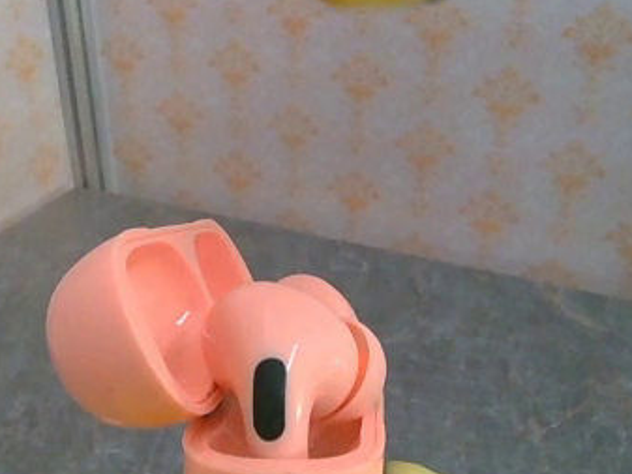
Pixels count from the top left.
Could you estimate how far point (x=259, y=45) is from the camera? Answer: 76.9cm
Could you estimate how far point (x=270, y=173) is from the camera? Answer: 82.9cm
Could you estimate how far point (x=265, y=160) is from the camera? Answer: 82.5cm
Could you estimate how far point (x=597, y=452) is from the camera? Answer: 51.2cm
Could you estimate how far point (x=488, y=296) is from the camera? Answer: 68.5cm
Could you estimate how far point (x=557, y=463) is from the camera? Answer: 50.2cm
